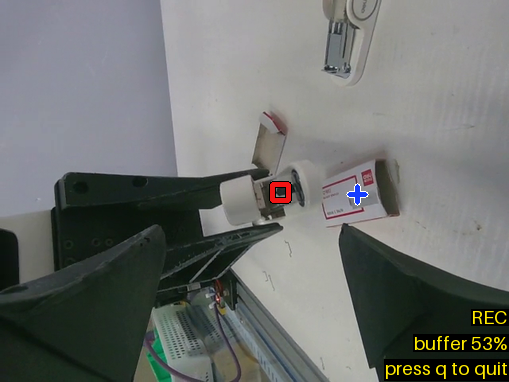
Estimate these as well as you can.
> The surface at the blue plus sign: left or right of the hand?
Right.
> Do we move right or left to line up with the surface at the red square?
Right.
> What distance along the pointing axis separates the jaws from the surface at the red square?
2 cm.
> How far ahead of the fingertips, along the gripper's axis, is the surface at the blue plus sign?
6 cm.
